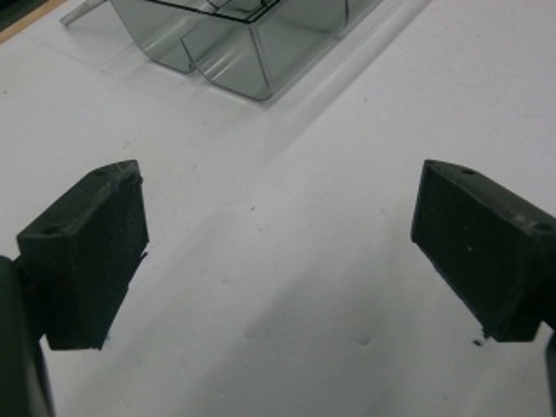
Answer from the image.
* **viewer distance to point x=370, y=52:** 192 mm
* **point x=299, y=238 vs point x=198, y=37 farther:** Point x=198, y=37
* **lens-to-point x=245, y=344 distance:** 120 mm
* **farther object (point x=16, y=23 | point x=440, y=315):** Point x=16, y=23
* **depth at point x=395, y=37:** 195 mm
